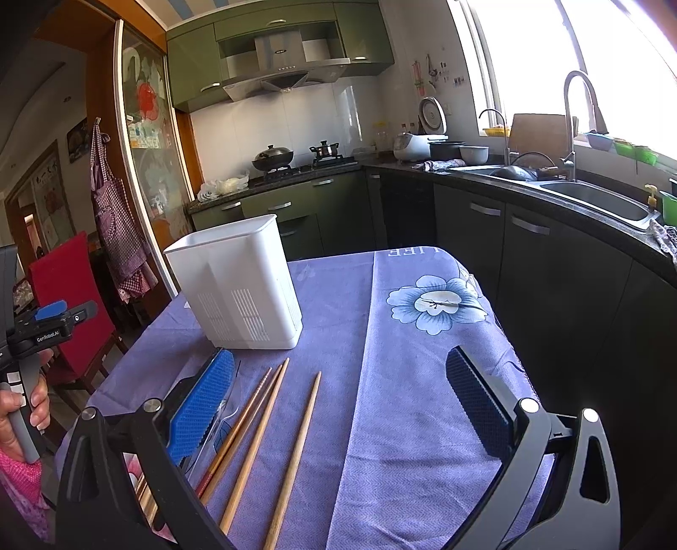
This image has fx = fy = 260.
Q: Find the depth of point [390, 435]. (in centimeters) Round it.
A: 19 cm.
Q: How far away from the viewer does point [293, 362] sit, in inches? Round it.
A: 12 in.
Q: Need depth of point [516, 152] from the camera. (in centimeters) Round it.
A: 89 cm.
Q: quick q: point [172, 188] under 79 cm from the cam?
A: No.
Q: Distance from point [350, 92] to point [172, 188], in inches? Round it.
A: 68 in.
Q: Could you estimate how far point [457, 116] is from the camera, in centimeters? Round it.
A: 128 cm.
